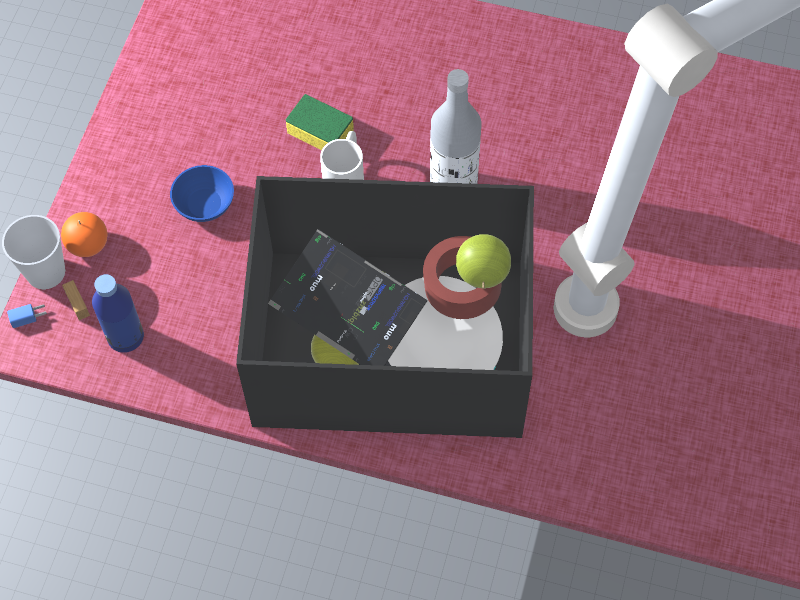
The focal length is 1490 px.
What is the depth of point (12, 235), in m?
2.273
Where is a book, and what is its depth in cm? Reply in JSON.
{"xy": [347, 301], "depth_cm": 212.7}
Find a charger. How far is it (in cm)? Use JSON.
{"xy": [24, 315], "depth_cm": 228.1}
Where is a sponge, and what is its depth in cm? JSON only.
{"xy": [318, 122], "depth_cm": 241.8}
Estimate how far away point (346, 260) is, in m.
2.133
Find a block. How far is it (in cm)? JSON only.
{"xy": [76, 300], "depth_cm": 228.5}
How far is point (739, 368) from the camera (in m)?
2.252
